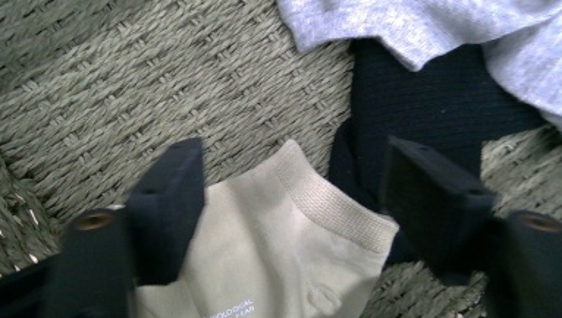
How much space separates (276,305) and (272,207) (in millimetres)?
49

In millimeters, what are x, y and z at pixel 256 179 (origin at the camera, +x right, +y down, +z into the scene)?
(-11, 9, 140)

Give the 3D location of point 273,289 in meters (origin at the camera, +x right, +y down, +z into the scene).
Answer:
(-0.004, 0.062, 0.150)

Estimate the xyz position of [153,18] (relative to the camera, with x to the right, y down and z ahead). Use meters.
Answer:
(-0.060, -0.066, 0.149)

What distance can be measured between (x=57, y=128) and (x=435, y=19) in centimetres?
17.5

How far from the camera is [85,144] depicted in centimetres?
14.7

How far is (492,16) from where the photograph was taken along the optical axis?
0.124 m

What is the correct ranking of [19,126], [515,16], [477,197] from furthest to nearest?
[19,126], [515,16], [477,197]

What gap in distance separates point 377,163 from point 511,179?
3.29 inches

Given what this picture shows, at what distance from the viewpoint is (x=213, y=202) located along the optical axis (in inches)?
5.99

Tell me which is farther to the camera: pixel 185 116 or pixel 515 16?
pixel 185 116

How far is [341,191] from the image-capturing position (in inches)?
5.97

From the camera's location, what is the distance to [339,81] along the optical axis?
0.161m

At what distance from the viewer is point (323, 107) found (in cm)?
16.0

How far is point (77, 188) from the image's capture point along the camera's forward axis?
14.6 cm

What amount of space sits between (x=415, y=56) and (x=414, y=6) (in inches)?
0.81

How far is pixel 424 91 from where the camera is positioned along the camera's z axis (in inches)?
5.87

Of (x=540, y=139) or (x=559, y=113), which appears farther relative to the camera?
(x=540, y=139)

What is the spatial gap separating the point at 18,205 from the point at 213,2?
12.3 centimetres

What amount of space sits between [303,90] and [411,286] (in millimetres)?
118

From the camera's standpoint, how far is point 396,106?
0.149 meters

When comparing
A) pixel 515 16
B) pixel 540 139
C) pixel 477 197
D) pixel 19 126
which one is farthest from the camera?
pixel 540 139

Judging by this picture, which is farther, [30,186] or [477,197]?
[30,186]
